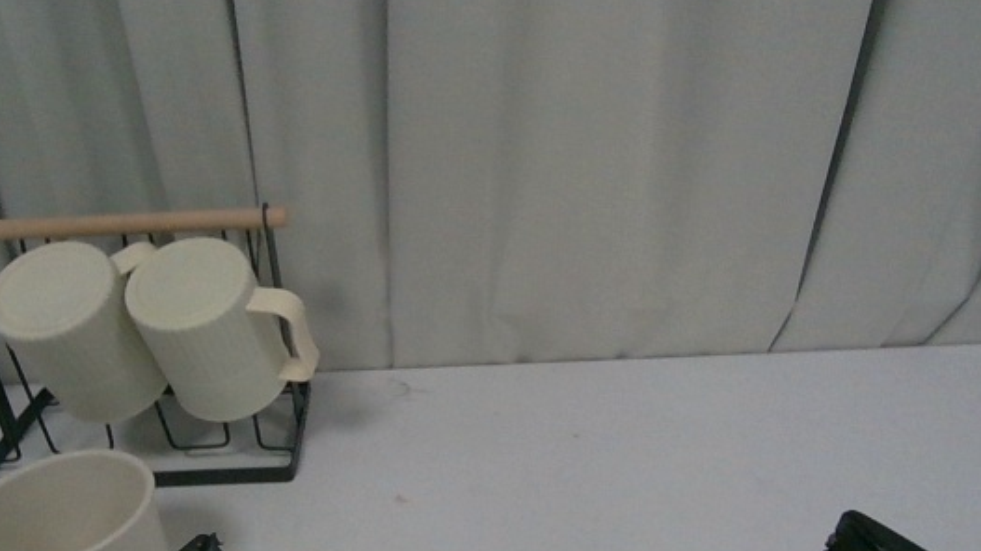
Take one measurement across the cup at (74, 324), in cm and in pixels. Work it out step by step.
Physical size ≈ 11.2 cm
Opposite edges: (67, 243), (84, 419)
Size in the image = sqrt((84 - 67)^2 + (419 - 243)^2) = 177 px
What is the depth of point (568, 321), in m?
0.631
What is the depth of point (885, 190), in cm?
55.5
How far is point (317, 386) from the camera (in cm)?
64.0
